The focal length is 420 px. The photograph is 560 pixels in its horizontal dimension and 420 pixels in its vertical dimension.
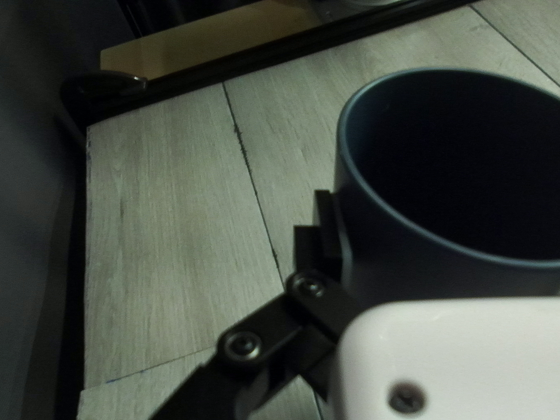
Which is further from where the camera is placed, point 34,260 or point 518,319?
point 34,260

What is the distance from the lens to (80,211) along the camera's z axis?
1.413ft

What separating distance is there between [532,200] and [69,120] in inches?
19.30

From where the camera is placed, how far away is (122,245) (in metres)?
0.39

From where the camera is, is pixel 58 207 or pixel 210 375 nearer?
pixel 210 375

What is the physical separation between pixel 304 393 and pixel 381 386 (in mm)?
239

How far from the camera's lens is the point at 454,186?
0.18m

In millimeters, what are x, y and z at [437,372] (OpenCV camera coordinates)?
(26, 26, 68)

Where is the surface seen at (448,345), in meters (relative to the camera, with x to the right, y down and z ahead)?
(0.029, 0.023, 0.072)

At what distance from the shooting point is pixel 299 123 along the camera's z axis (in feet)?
1.42

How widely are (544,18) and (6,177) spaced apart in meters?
0.56

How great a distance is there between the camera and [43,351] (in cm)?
33.4

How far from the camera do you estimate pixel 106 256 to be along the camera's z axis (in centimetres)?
38.6

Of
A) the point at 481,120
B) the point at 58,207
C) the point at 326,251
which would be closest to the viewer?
the point at 326,251

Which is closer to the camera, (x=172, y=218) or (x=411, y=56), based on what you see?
(x=172, y=218)

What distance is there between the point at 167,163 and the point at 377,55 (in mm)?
261

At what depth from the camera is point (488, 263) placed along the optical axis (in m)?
0.10

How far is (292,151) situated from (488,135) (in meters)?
0.26

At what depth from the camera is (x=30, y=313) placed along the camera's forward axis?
33.9cm

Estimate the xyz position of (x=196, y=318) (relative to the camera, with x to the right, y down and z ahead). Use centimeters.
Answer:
(-6.6, 8.6, 33.4)

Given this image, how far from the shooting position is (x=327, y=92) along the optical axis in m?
0.45

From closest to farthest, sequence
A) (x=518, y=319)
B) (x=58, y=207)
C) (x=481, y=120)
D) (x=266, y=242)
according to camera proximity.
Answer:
(x=518, y=319), (x=481, y=120), (x=266, y=242), (x=58, y=207)

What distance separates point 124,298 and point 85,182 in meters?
0.16
